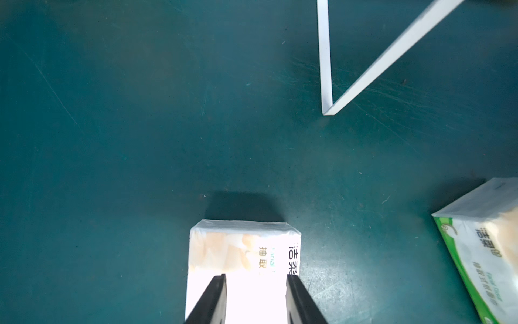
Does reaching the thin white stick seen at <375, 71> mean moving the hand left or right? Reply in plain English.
Relative to the gripper, the thin white stick seen at <375, 71> is on the right.
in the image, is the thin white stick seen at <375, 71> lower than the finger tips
No.
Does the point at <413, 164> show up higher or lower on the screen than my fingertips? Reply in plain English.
In the 2D image, the point at <413, 164> appears higher than the fingertips.
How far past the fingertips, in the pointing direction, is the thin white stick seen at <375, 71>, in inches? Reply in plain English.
The along-axis distance from the fingertips to the thin white stick seen at <375, 71> works out to 2.9 inches.
